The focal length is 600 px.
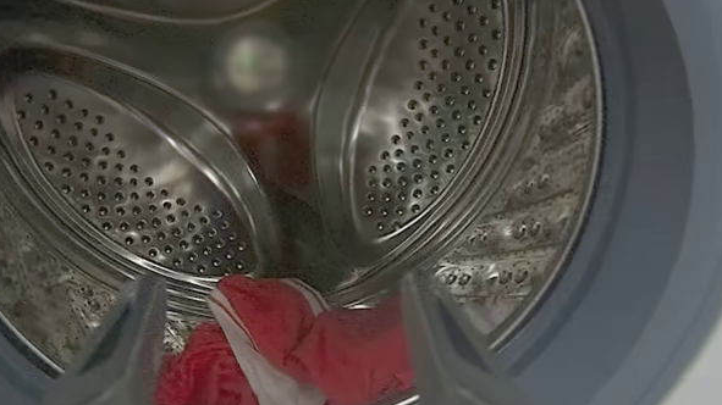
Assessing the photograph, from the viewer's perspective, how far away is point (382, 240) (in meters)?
0.688

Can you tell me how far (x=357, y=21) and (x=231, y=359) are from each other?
0.348m

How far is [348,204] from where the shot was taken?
0.681m

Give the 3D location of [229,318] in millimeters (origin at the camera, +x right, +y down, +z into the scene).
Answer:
(-111, 98, 486)

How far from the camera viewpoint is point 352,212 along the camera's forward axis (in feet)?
2.243

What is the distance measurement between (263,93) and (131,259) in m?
0.223

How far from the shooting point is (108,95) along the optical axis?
569 mm

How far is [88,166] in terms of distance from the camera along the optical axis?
586mm

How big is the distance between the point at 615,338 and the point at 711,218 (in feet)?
0.212

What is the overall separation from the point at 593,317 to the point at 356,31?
413mm

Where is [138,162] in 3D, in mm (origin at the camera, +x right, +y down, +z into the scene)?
(-229, -41, 602)

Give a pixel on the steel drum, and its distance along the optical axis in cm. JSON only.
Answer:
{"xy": [128, 172], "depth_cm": 60.1}

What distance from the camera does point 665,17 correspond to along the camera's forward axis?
199mm

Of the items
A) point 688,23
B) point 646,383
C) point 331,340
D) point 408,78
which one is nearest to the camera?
point 688,23

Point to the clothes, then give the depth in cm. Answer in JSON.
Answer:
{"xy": [312, 344], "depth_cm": 48.9}

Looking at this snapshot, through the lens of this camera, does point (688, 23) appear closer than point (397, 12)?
Yes

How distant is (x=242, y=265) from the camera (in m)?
0.655

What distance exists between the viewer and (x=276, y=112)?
62.4 cm

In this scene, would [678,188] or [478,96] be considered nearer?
[678,188]
